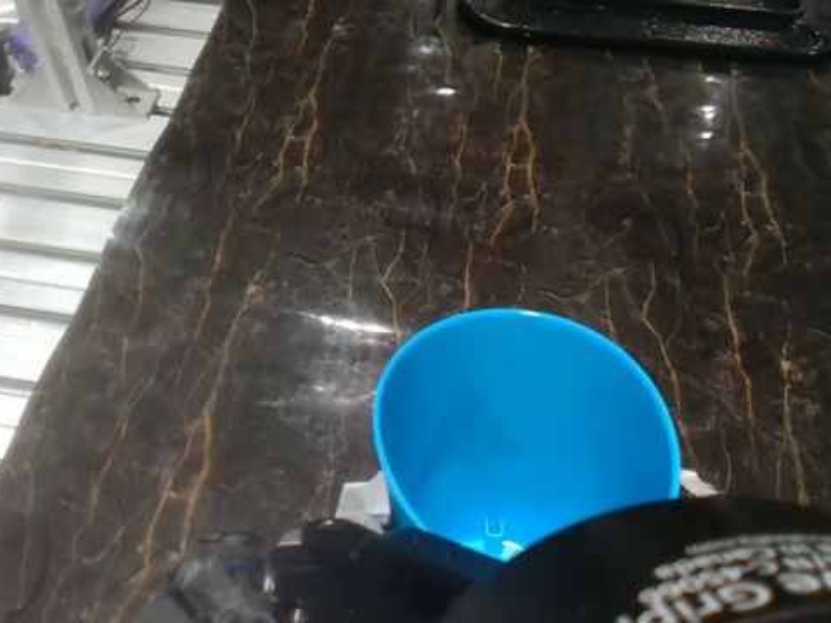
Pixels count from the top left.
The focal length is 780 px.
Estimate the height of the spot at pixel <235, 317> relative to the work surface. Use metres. It's 0.000 meters up.
